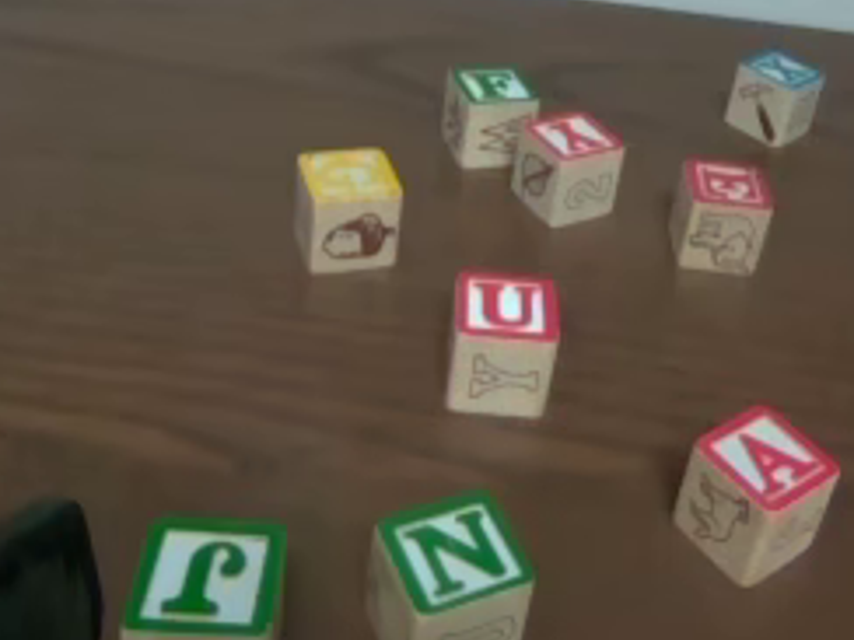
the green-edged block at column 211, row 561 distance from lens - 247 millimetres
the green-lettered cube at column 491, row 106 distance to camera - 445 millimetres
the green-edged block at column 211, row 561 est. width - 30 millimetres
